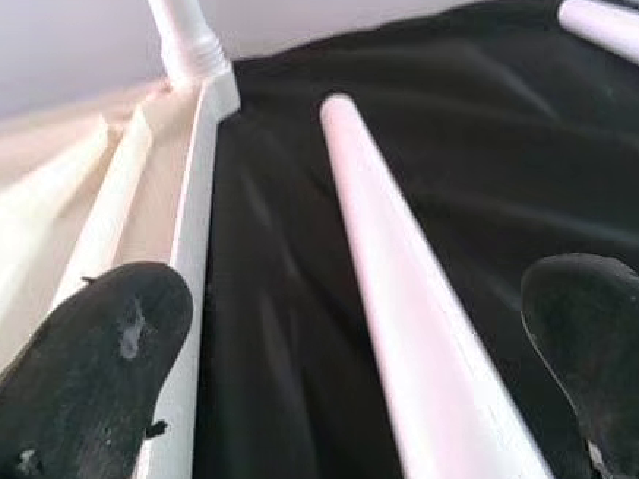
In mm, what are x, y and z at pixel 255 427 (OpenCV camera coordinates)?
(-21, 60, 191)

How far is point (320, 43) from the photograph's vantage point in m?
0.55

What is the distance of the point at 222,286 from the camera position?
260 mm

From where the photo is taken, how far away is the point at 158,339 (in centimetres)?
8.5

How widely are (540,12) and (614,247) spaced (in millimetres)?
329

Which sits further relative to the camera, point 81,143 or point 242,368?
point 81,143

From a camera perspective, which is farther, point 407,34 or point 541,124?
point 407,34

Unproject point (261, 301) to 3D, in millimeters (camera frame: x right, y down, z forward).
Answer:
(-24, 25, 245)

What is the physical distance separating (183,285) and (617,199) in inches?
9.05

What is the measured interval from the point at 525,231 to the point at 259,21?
38.1 cm

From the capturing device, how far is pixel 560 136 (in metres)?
0.32

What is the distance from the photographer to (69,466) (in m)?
0.06

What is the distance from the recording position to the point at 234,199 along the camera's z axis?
329 mm

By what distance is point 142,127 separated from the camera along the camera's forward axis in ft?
1.43

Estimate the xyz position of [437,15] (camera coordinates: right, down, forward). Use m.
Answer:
(0.108, -0.206, 0.544)

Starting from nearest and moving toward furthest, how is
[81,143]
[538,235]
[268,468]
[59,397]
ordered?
[59,397] → [268,468] → [538,235] → [81,143]

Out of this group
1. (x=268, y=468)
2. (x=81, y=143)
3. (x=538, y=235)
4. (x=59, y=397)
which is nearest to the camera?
(x=59, y=397)

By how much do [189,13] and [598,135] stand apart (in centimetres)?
32.1

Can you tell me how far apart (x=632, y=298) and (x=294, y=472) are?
0.12m

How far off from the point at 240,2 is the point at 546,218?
386 millimetres

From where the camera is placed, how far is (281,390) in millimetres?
203

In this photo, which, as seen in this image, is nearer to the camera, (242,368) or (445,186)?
(242,368)

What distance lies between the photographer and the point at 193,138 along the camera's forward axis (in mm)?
365
